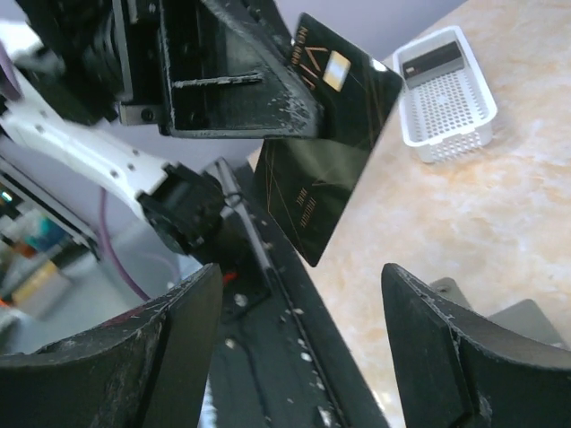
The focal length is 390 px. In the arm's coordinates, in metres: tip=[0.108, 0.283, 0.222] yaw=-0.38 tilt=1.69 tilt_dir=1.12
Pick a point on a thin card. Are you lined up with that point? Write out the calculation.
Thin card: pixel (310, 170)
Spot straight below the gripper: below the image
Gap right in the image ≈ 0.015 m
Gap up in the image ≈ 0.029 m
Image right, in the arm's axes = (cos(yaw), sin(yaw)) = (cos(-0.38), sin(-0.38)) = (0.929, -0.371)
Image up, in the arm's axes = (-sin(yaw), cos(yaw)) = (0.371, 0.929)
Move = gap right * image right + gap up * image up = 0.015 * (0.929, -0.371) + 0.029 * (0.371, 0.929) = (0.025, 0.021) m
New position = tip + move = (0.108, 0.283) + (0.025, 0.021) = (0.133, 0.304) m
Length of the move = sqrt(0.025^2 + 0.021^2) = 0.033 m
Lined up (within 0.02 m)? 0.033 >= 0.02, so no
